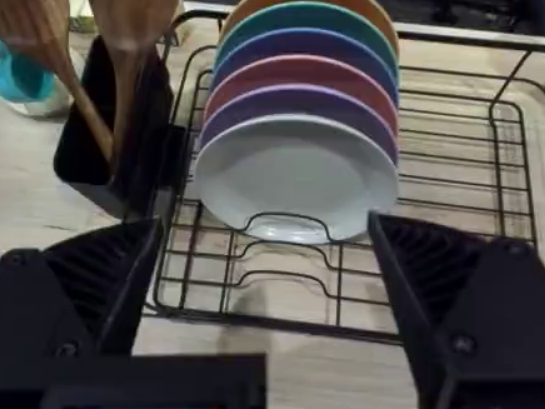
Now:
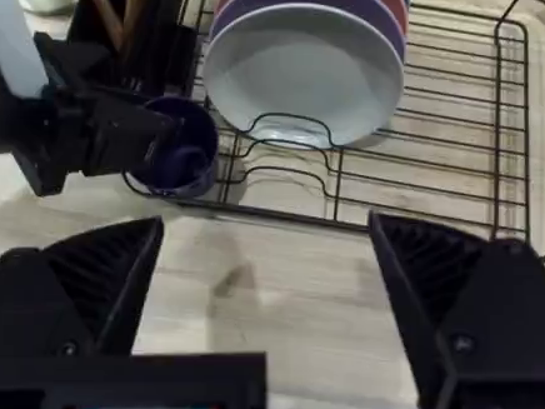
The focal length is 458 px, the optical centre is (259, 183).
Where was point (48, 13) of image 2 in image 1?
[43, 115]
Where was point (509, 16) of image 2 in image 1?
[502, 97]
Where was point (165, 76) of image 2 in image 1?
[157, 179]
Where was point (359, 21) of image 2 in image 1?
[347, 130]
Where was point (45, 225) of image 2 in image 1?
hidden
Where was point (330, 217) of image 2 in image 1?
[333, 320]
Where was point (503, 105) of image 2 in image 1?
[504, 189]
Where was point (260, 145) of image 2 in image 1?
[257, 245]
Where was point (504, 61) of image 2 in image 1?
[501, 143]
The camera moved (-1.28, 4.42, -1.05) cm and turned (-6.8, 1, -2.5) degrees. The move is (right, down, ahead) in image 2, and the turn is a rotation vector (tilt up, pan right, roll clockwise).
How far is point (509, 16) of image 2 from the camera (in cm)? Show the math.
Same point in image 1: (502, 97)
Lens distortion: small
Corrected for the turn = (502, 97) rotated by (6.8, -1, 2.5) degrees = (503, 51)
Disparity in y = 51 - 16 = 35 px
Pixels from centre = 51 - 183 = -132 px
Depth = (focal length * move down - pixels from centre * move ahead) / disparity = (458 * 4.42 - (-132) * (-1.05)) / 35 = (2024.36 - 138.6) / 35 = 1885.76 / 35 = 53.9 cm
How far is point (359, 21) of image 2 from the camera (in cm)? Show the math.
Same point in image 1: (347, 130)
Lens distortion: small
Corrected for the turn = (347, 130) rotated by (6.8, -1, 2.5) degrees = (344, 78)
Disparity in y = 78 - 21 = 57 px
Pixels from centre = 78 - 183 = -105 px
Depth = (focal length * move down - pixels from centre * move ahead) / disparity = (458 * 4.42 - (-105) * (-1.05)) / 57 = (2024.36 - 110.25) / 57 = 1914.11 / 57 = 33.6 cm
